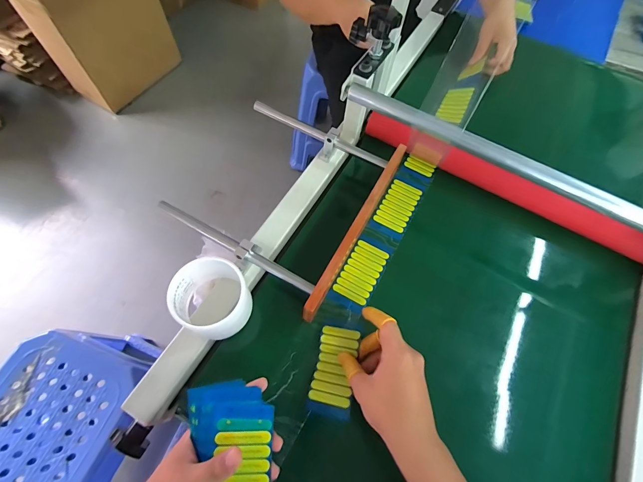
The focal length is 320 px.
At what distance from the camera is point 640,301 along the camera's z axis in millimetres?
490

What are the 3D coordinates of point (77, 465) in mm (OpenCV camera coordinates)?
(-456, 419, 603)

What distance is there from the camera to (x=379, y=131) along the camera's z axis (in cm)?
58.3

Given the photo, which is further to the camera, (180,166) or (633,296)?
(180,166)

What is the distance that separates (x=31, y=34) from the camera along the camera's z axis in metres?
1.40

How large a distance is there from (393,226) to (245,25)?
6.427 feet

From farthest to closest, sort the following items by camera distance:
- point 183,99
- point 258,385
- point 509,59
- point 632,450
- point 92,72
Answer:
point 183,99 → point 92,72 → point 509,59 → point 632,450 → point 258,385

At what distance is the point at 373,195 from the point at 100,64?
1.65m

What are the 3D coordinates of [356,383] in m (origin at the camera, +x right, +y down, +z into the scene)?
(0.039, 0.160, 0.361)

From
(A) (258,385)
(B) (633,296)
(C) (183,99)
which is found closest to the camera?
(A) (258,385)

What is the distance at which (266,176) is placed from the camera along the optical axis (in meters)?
1.53

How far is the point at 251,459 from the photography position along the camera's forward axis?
0.996 ft

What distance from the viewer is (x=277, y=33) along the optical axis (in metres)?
1.91

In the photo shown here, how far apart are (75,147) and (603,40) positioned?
204.7cm

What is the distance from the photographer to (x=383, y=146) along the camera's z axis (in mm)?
615

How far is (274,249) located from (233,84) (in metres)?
1.59

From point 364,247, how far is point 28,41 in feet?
6.05

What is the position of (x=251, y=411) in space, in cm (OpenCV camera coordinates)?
(-7.1, 17.2, 32.5)

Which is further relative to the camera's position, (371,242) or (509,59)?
(509,59)

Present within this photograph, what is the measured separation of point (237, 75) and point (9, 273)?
136.1 centimetres

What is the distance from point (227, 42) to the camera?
1803mm

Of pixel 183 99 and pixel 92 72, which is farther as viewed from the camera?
pixel 183 99

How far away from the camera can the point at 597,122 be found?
123.9 cm
